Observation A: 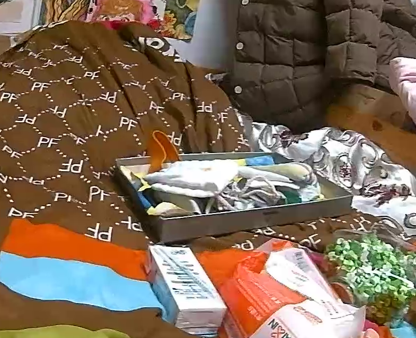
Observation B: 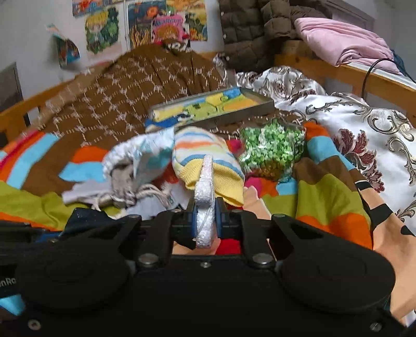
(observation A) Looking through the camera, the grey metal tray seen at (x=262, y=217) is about 577 mm away.
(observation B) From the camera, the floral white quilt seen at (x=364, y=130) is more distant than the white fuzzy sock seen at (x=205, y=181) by 161 mm.
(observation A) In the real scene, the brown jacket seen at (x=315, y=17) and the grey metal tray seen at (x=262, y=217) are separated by 696 mm, point to point.
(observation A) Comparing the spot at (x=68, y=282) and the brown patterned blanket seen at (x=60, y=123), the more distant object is the brown patterned blanket seen at (x=60, y=123).
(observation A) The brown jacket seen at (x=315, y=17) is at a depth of 1016 mm.
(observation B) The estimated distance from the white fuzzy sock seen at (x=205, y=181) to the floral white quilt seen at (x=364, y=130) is 361 mm.
